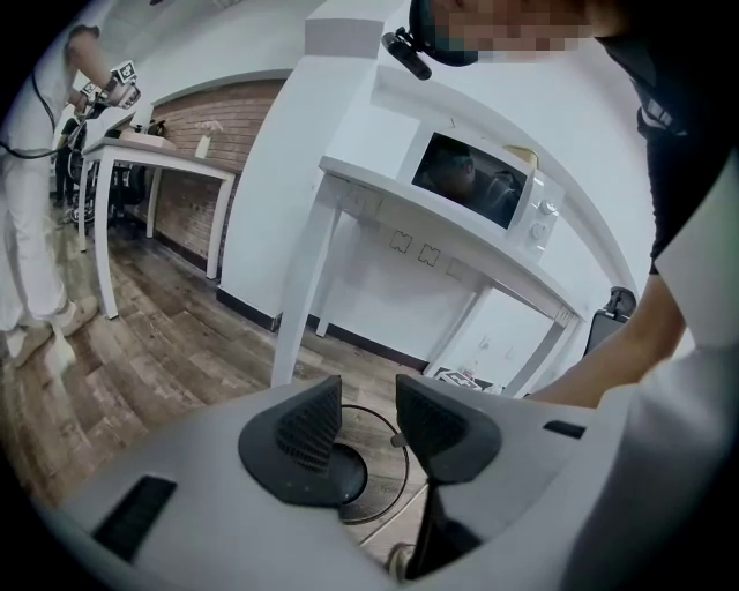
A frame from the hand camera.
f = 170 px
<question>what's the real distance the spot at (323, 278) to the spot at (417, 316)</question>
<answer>57.5 centimetres</answer>
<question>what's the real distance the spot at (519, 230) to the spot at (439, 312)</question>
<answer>67.5 centimetres</answer>
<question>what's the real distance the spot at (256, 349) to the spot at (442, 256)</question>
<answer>97.0 centimetres</answer>
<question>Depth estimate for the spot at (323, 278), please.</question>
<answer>96.4 centimetres</answer>
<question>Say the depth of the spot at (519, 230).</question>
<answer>32.9 centimetres</answer>
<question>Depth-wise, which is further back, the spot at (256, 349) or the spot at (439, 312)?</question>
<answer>The spot at (439, 312)</answer>
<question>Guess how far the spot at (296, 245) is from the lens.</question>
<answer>73.9 centimetres</answer>
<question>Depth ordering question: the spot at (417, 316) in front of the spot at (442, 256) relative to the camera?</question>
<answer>No</answer>
